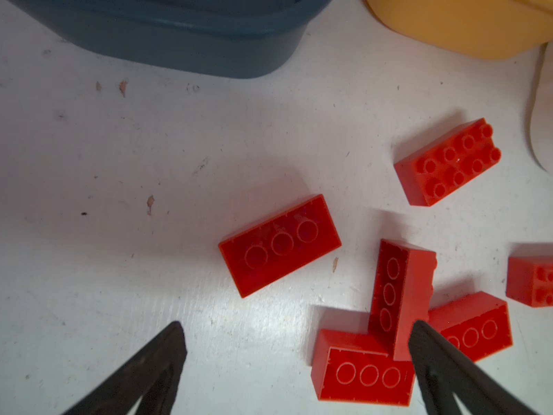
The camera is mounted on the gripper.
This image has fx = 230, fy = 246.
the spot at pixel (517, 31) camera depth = 12.1 centimetres
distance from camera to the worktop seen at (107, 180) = 14.3 centimetres
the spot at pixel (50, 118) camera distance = 13.9 centimetres
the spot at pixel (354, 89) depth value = 15.4 centimetres
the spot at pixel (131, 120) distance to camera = 14.2 centimetres
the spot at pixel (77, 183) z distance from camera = 14.2 centimetres
